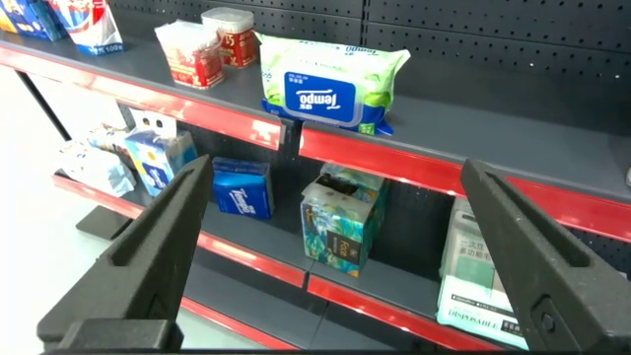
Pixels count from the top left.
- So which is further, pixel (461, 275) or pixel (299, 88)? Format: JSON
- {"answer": "pixel (461, 275)"}
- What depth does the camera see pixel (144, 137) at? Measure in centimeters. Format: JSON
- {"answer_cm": 73.0}
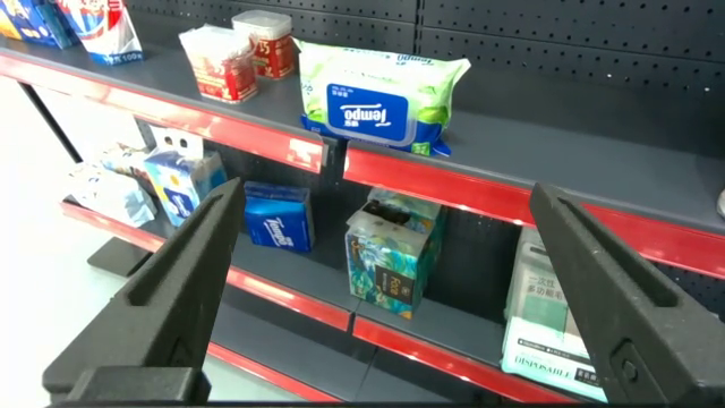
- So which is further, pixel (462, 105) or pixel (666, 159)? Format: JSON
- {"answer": "pixel (462, 105)"}
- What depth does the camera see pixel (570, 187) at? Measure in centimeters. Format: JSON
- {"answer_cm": 39.0}
